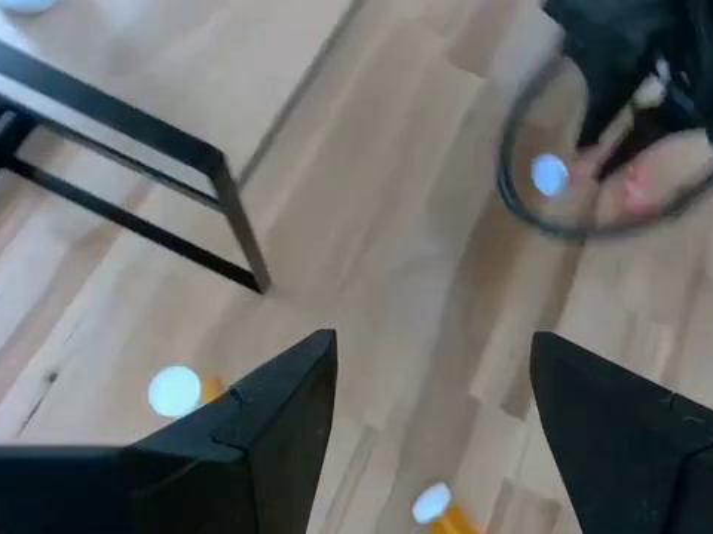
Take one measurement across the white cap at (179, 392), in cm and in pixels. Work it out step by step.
True size ≈ 3.3 cm
Opposite edges: (149, 392), (201, 392)
Apparent size = 201 − 149 = 52 px
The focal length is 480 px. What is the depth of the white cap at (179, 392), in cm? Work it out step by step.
Distance from the camera = focal length × true size ÷ apparent size = 480 × 3.3 ÷ 52 = 30.5 cm
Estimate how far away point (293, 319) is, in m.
0.332
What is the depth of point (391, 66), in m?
0.400
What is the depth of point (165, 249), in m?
0.332
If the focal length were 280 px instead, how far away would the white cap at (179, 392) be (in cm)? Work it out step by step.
Distance from the camera = focal length × true size ÷ apparent size = 280 × 3.3 ÷ 52 = 17.8 cm
